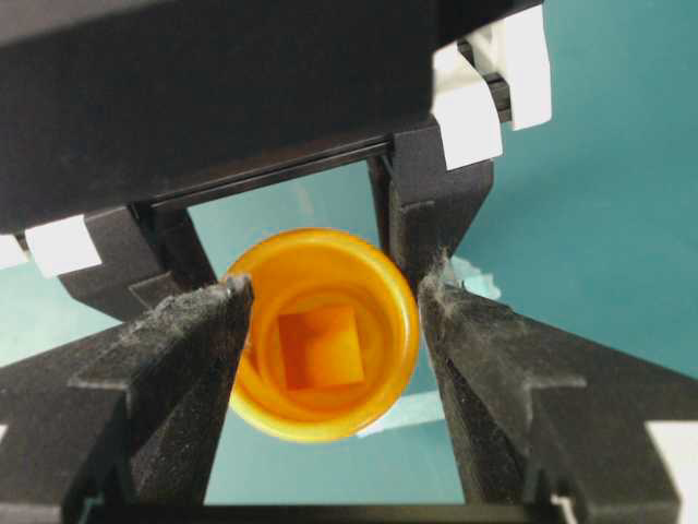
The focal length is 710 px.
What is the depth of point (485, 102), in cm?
16.6
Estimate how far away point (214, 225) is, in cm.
32.9
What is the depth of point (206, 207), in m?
0.331
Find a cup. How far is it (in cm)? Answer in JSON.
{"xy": [399, 328], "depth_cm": 17.9}
